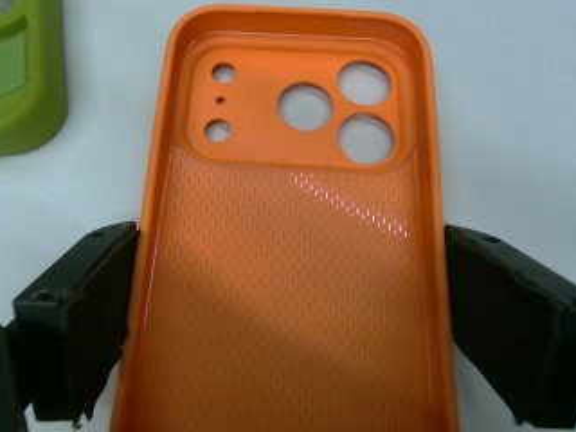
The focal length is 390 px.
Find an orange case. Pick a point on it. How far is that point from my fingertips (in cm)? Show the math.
Where the fingertips would meet: pixel (279, 238), depth ~ 11.2 cm
Orange case: pixel (288, 319), depth ~ 8.5 cm
Forward = object depth - fingertip depth = 8.5 - 11.2 = -2.7 cm
Right of the fingertips ~ 0.0 cm
Down from the fingertips ~ 1.6 cm
Total distance = sqrt(forward**2 + right**2 + down**2) = sqrt((-2.7)**2 + 0.0**2 + 1.6**2) = 3.1 cm
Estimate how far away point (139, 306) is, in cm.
8.4
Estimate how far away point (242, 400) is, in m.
0.081
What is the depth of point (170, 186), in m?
0.095
